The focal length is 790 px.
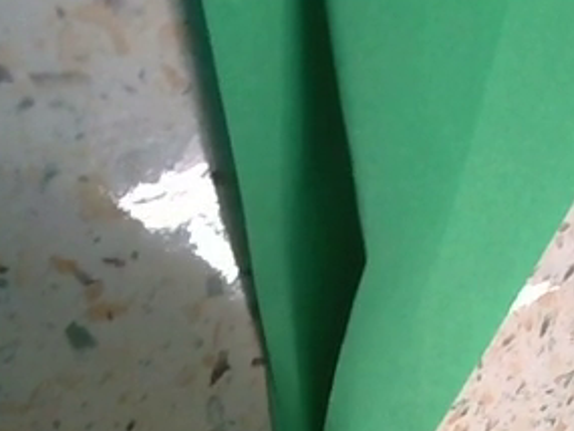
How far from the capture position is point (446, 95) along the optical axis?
3.33 inches

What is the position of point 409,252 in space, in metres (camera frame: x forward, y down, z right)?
(0.090, 0.004, 0.014)

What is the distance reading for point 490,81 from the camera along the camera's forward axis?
90 millimetres

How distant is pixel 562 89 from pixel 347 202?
0.118 feet

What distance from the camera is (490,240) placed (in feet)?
0.322

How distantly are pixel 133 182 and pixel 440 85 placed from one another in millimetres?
36

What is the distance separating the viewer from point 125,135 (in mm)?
63

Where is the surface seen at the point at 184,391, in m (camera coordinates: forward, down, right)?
(0.075, 0.017, -0.010)

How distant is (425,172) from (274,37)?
0.027 m

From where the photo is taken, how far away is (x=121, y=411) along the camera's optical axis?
0.234ft

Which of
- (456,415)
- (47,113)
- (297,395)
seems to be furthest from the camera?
(456,415)

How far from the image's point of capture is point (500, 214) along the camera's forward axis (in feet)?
0.320

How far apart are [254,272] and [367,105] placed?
20 mm

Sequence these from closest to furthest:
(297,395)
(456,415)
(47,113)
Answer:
(47,113), (297,395), (456,415)

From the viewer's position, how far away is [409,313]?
9.3 cm

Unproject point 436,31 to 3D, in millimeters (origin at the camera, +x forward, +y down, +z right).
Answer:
(80, -19, 15)

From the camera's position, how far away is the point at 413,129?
8.3cm

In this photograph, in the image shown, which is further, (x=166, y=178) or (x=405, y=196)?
(x=405, y=196)

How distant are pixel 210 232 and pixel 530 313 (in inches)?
2.14

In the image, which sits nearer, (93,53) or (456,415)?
(93,53)

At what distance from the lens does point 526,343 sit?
107 millimetres

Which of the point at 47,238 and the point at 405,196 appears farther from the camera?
the point at 405,196
